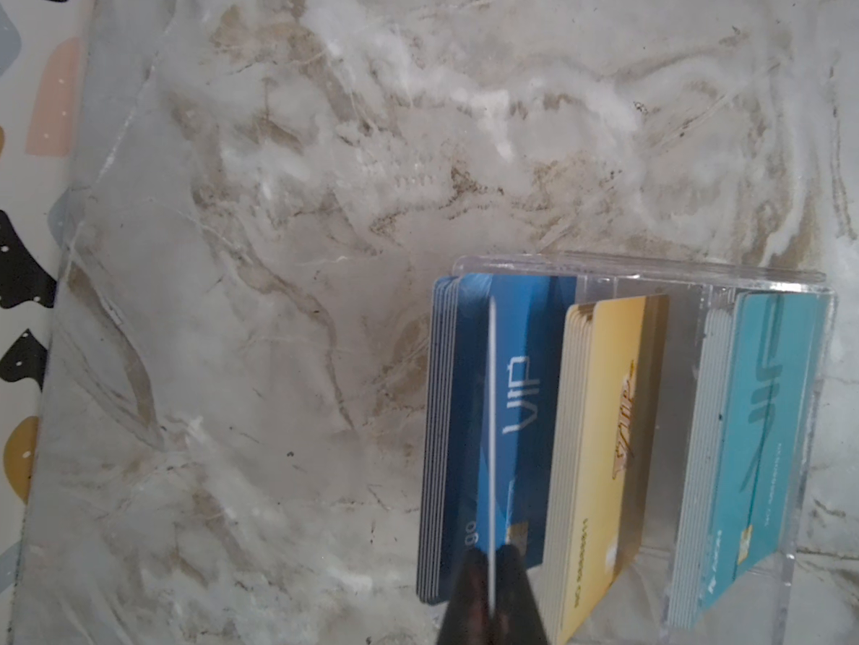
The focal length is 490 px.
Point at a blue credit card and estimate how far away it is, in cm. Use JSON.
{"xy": [779, 322], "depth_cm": 14.3}
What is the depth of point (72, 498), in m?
0.255
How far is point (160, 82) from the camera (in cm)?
21.7
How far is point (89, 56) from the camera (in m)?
0.224
